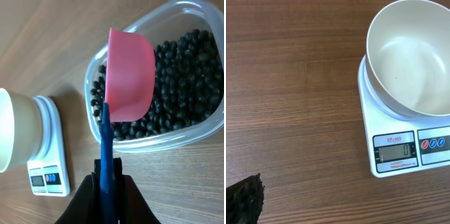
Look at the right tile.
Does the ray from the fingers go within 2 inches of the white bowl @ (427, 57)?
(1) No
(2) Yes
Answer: 1
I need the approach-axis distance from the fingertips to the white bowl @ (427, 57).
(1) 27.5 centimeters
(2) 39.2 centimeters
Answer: 1
